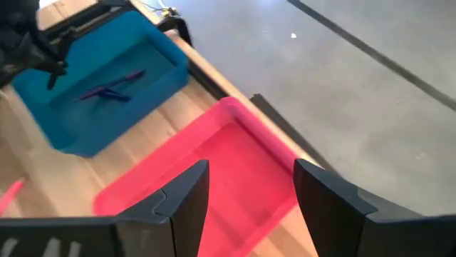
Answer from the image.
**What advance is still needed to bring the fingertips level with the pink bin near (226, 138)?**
Approx. 11 in

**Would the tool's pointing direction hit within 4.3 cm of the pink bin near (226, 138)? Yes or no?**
No

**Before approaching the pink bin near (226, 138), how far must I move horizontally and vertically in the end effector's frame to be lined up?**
Left 1 in, down 4 in

